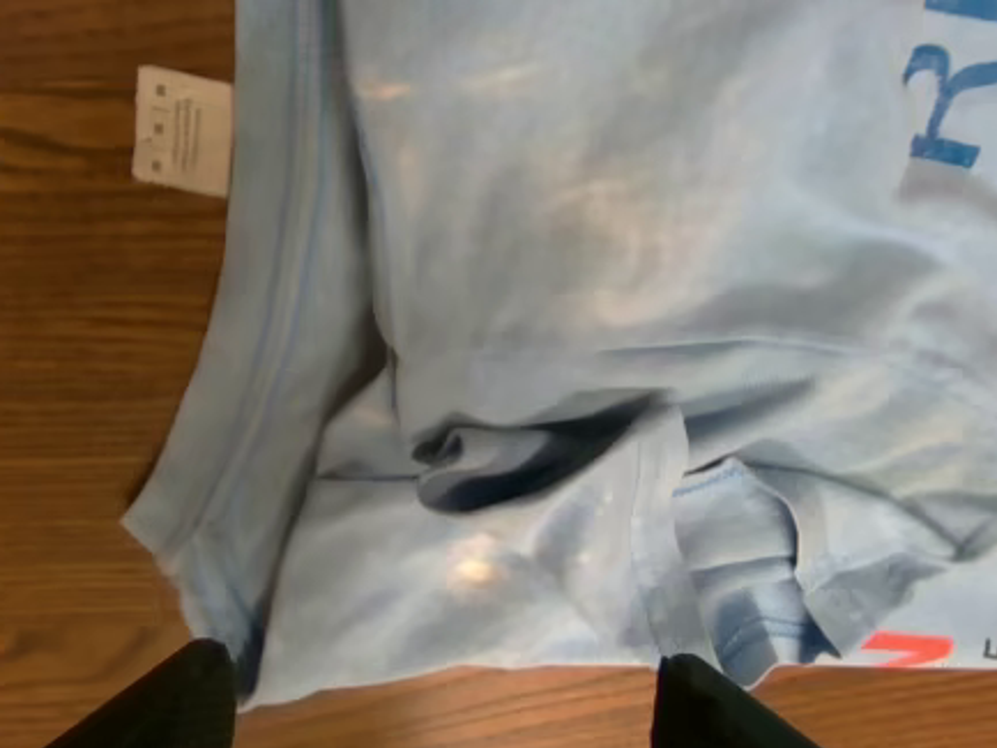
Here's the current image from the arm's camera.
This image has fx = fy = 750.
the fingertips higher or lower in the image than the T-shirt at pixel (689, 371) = lower
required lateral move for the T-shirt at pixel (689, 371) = right
